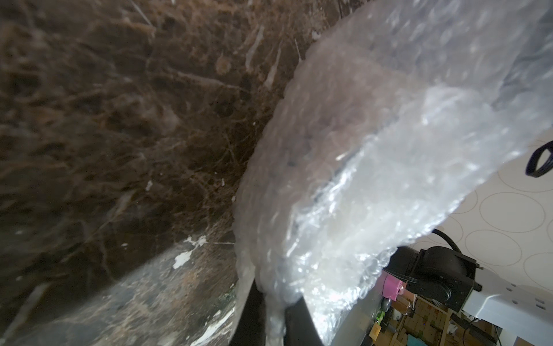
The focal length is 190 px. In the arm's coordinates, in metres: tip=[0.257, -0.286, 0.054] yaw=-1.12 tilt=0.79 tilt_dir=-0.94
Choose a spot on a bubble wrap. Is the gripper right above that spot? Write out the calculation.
Bubble wrap: pixel (415, 101)
Where the gripper would land: (227, 240)
Offset right in the image ≈ 0.014 m
Offset up in the image ≈ 0.079 m
Image right, in the arm's axes = (cos(yaw), sin(yaw)) = (cos(-1.12), sin(-1.12)) = (0.436, -0.900)
Image up, in the arm's axes = (-sin(yaw), cos(yaw)) = (0.900, 0.436)
Move = offset right × image right + offset up × image up = 0.014 × (0.436, -0.900) + 0.079 × (0.900, 0.436) = (0.077, 0.022) m
New position = tip + move = (0.257, -0.286) + (0.077, 0.022) = (0.334, -0.264) m
Length of the move = √(0.077² + 0.022²) = 0.080 m
Lined up (within 0.02 m)? 0.080 ≥ 0.02, so no
